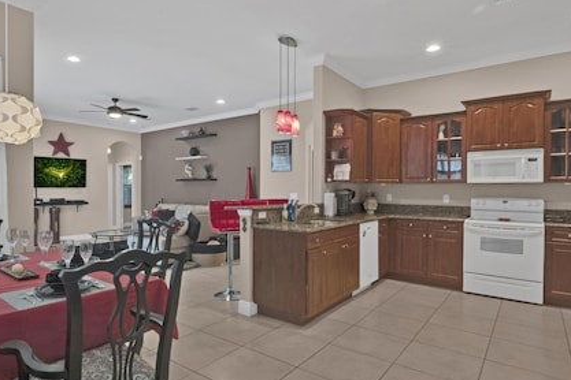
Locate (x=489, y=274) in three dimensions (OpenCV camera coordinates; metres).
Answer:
(2.41, 1.02, 4.49)

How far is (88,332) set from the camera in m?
1.57

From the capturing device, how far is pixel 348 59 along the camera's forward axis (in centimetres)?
477

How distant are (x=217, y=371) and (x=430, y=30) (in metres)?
3.97

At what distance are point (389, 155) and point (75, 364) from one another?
16.0 feet

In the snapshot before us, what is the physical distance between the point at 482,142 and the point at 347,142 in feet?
5.39

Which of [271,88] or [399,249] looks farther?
[271,88]

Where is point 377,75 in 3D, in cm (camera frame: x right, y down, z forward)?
(133, -171, 550)

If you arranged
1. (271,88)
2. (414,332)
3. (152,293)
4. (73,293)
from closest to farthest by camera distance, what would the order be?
(73,293), (152,293), (414,332), (271,88)

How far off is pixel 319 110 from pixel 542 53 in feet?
8.90

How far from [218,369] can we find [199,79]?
14.4ft

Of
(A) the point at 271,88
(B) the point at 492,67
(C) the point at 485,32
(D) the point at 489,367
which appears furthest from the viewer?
(A) the point at 271,88

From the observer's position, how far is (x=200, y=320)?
11.3ft

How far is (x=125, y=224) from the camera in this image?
914 cm

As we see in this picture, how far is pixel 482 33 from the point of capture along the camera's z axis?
163 inches

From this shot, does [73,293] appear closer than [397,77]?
Yes

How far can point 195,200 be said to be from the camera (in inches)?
324

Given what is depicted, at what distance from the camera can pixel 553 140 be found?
4.54m

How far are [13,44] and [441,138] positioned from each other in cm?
514

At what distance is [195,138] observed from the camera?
26.8 feet

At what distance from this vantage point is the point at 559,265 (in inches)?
165

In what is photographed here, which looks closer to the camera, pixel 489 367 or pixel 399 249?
pixel 489 367

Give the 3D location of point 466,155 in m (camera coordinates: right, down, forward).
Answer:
(2.32, -0.45, 4.90)
